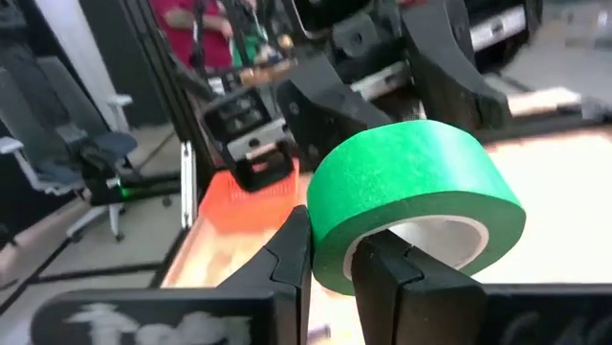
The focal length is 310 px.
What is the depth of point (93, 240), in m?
2.270
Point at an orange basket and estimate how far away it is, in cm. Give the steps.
Location: (241, 212)
Edge pixels: (199, 208), (297, 193)
Size in the image = √((297 − 199)² + (208 − 193)²) = 99 px
True size ≈ 15.2 cm
Depth = focal length × true size / size in the image = 310 × 15.2 / 99 = 47.6 cm
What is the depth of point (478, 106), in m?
0.119
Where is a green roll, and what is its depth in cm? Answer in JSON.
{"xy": [408, 180], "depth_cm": 7.9}
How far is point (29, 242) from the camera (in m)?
2.406
